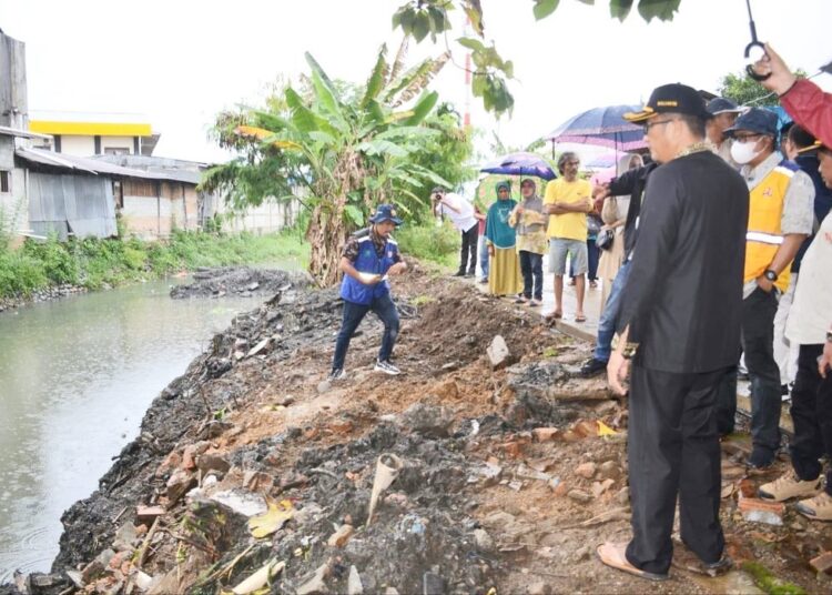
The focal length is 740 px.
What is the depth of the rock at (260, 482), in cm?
469.1
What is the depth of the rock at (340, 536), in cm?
350.2
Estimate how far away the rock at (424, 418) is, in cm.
497.7
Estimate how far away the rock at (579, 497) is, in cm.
390.3
